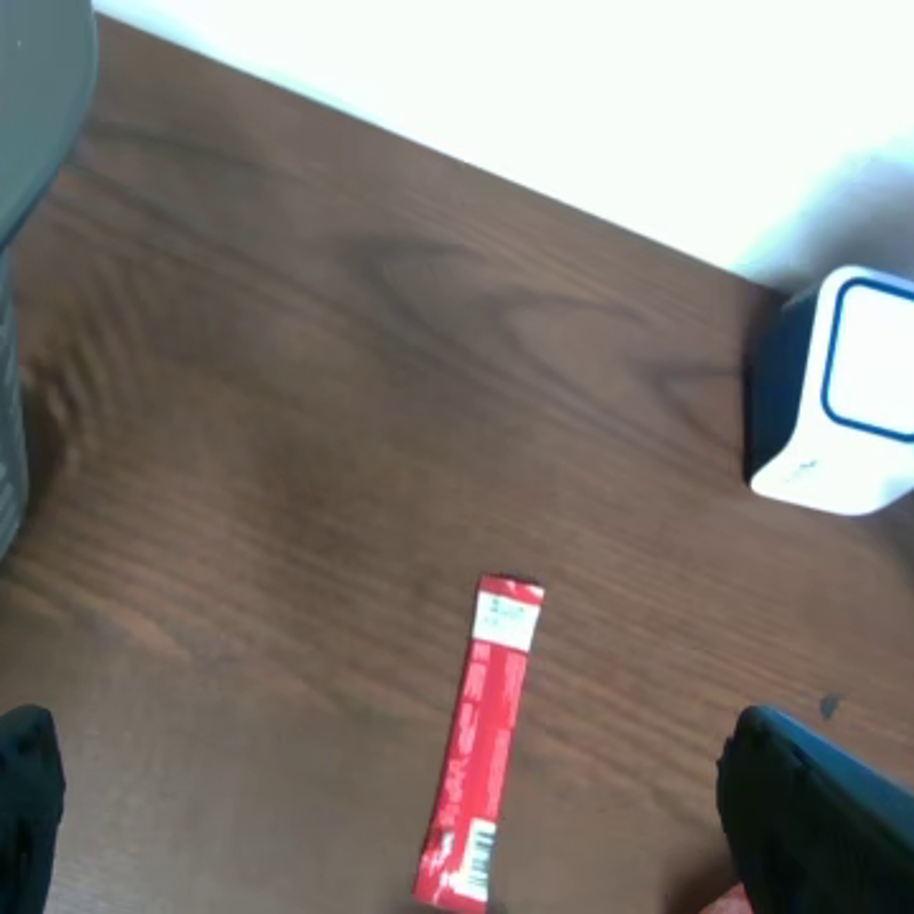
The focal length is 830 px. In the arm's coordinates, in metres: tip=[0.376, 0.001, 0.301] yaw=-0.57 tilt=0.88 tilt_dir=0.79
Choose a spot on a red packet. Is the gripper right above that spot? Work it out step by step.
Red packet: pixel (453, 867)
Where the gripper would land: (211, 789)
Offset right in the image ≈ 0.113 m
Offset up in the image ≈ -0.031 m
Image right, in the arm's axes = (cos(yaw), sin(yaw)) = (cos(-0.57), sin(-0.57)) = (0.842, -0.540)
Image up, in the arm's axes = (-sin(yaw), cos(yaw)) = (0.540, 0.842)
Move = offset right · image right + offset up · image up = 0.113 · (0.842, -0.540) + (-0.031) · (0.540, 0.842) = (0.078, -0.087) m
New position = tip + move = (0.376, 0.001) + (0.078, -0.087) = (0.454, -0.086) m
Length of the move = √(0.078² + (-0.087)²) = 0.117 m
Lined up (within 0.02 m)? 0.117 ≥ 0.02, so no
